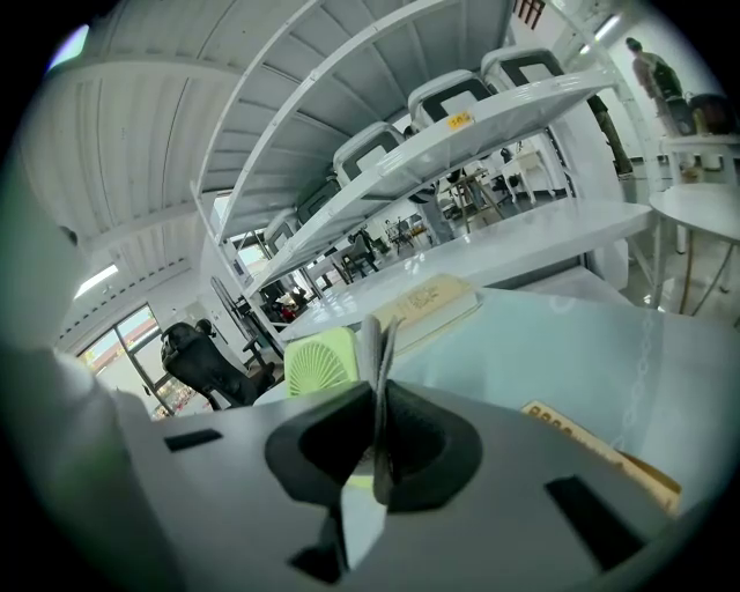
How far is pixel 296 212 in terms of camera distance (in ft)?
2.63

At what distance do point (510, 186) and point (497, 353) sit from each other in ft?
13.91

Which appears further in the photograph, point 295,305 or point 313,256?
point 295,305

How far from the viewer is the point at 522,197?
103.97 inches

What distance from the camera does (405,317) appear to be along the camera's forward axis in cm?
31.3

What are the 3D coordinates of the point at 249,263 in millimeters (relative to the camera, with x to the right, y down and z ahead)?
(-3343, -830, 3955)

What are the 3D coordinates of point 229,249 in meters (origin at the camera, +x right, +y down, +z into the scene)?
(-3.580, -1.109, 3.441)

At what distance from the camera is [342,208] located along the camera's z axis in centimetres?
51.1

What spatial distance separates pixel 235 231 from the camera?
977mm

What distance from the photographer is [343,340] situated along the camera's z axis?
16.5 centimetres

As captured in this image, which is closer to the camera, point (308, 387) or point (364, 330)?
point (364, 330)

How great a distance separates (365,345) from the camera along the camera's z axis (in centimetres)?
10.5

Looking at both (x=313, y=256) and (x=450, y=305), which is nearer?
(x=450, y=305)

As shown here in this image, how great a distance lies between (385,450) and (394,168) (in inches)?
21.08

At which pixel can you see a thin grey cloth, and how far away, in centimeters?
(378, 343), 10.5 centimeters

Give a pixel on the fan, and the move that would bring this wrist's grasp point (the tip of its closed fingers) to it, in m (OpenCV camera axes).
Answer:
[318,362], offset (-0.056, 0.022, 0.071)

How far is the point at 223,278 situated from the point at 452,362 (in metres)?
4.72

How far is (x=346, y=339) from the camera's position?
164 millimetres

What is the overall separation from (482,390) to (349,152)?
2.686ft
